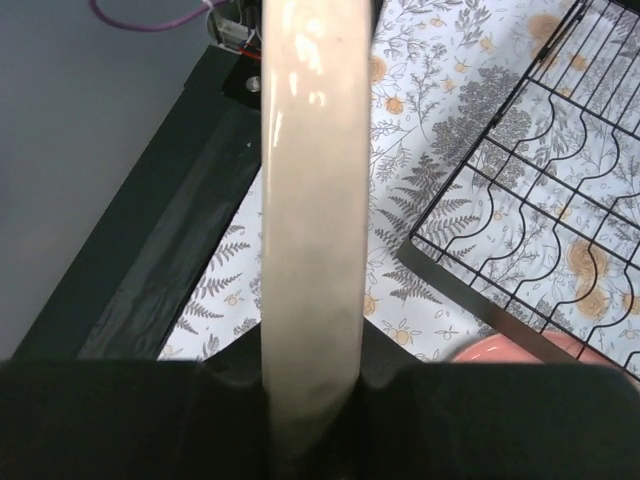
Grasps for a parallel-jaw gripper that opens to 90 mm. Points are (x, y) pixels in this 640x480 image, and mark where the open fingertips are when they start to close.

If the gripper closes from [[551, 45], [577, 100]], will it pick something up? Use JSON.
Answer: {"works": false, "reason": "finger_hits_object"}

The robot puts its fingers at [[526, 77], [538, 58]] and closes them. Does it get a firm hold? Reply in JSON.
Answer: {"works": false, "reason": "too_narrow"}

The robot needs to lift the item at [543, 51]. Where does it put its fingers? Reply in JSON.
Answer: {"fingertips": [[520, 61], [544, 74]]}

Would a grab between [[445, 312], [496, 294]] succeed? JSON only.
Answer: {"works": true}

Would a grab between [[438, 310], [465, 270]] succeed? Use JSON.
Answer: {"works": true}

